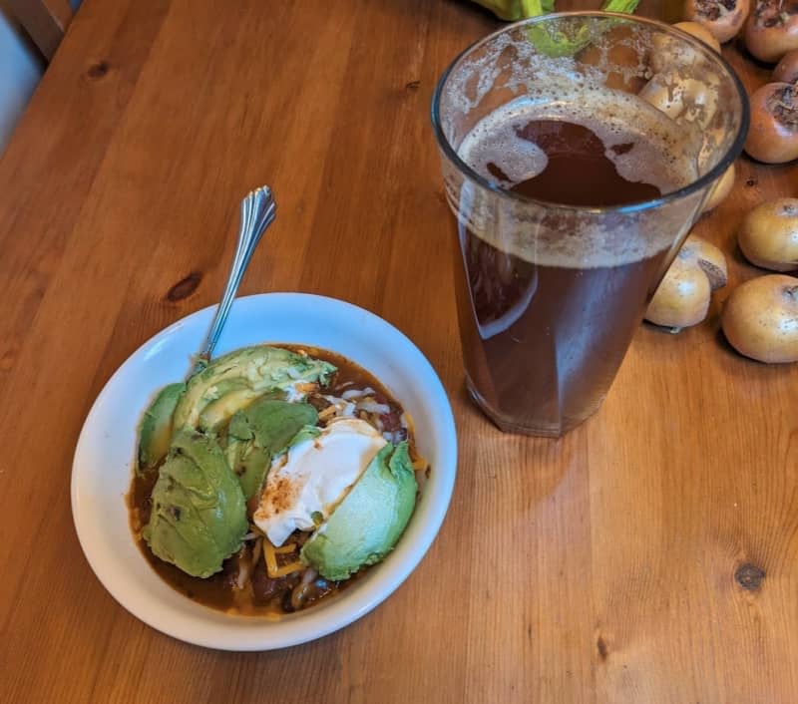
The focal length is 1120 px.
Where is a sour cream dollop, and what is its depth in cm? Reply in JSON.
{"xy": [315, 478], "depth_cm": 38.3}
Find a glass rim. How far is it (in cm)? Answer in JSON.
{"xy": [598, 210], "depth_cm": 32.5}
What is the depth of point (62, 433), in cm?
44.5
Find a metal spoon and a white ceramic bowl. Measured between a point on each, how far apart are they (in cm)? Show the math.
Metal spoon: at (244, 249), depth ~ 45.6 cm
White ceramic bowl: at (174, 365), depth ~ 43.7 cm
Offset in the image plane ~ 5.3 cm
Depth offset = 45.6 - 43.7 = 1.9 cm
Straight-line distance = sqrt(offset in the image plane**2 + depth offset**2) = sqrt(5.3**2 + 1.9**2) = 5.6 cm
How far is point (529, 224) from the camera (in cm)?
33.8
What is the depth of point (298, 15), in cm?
59.5
